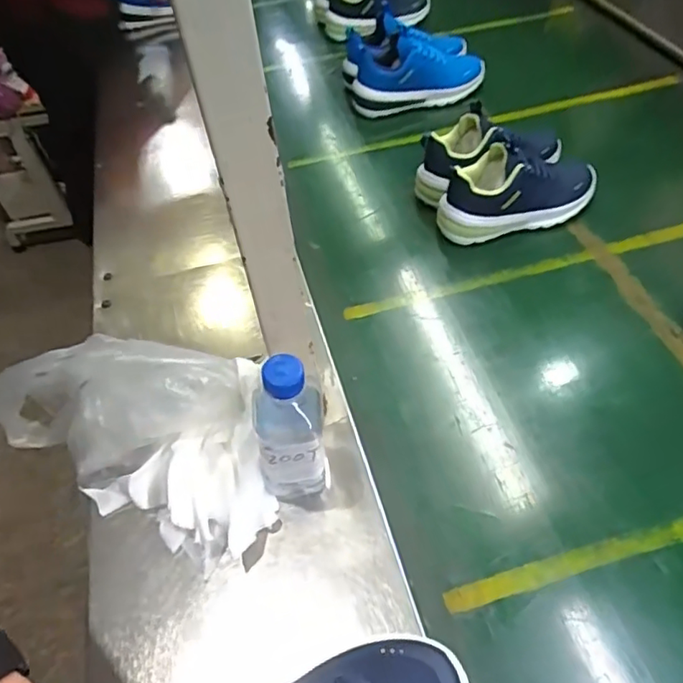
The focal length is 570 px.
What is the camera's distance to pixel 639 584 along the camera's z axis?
490mm

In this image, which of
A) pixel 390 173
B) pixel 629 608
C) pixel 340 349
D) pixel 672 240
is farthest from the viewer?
pixel 390 173

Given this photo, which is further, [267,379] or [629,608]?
[629,608]

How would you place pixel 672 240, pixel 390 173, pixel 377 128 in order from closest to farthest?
1. pixel 672 240
2. pixel 390 173
3. pixel 377 128

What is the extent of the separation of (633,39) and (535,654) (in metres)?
1.068

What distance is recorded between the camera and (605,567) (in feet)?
1.640

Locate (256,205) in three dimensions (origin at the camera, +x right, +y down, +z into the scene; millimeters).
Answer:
(-58, -93, 395)

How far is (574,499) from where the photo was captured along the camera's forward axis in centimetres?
54.5

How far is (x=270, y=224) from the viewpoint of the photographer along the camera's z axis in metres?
0.408

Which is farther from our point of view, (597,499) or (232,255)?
(232,255)

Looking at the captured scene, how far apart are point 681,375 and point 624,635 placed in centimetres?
28.2

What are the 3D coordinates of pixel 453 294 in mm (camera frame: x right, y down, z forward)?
(140, -59, 720)

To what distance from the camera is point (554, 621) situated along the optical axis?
47.5 centimetres

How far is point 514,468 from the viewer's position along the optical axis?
566mm

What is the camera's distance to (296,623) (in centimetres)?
47.4

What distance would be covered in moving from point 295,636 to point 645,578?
30.1 centimetres

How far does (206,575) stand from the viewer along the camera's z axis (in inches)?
19.64

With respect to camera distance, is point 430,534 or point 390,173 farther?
point 390,173

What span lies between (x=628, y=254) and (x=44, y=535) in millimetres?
1274

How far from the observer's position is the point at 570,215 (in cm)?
75.7

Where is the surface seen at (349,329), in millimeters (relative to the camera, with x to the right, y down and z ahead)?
(9, -14, 685)

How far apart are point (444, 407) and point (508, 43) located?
79.1 cm

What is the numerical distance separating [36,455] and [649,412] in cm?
132.5
